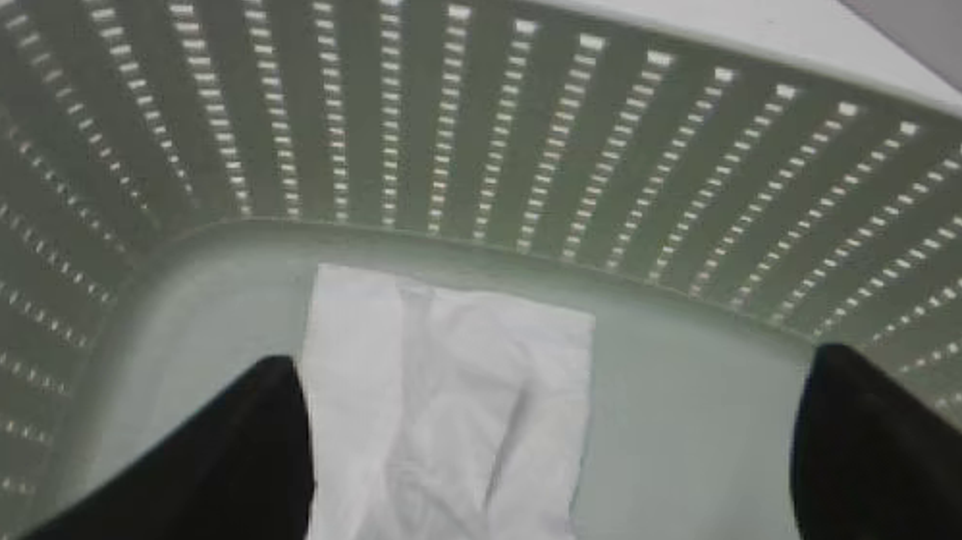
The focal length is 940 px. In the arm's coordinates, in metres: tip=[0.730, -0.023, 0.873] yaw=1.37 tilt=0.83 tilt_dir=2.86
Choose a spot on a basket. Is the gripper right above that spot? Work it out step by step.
Basket: at (193, 120)
Going straight down, the gripper lands at: (515, 513)
Offset right in the image ≈ -0.065 m
Offset up in the image ≈ 0.069 m
Image right, in the arm's axes = (cos(yaw), sin(yaw)) = (cos(1.37), sin(1.37)) = (0.199, 0.980)
Image up, in the arm's axes = (-sin(yaw), cos(yaw)) = (-0.980, 0.199)
Move = offset right × image right + offset up × image up = -0.065 × (0.199, 0.980) + 0.069 × (-0.980, 0.199) = (-0.081, -0.050) m
New position = tip + move = (0.730, -0.023) + (-0.081, -0.050) = (0.649, -0.073) m
Distance to move = √((-0.081)² + (-0.050)²) = 0.095 m
Lined up (within 0.02 m)? 0.095 ≥ 0.02, so no
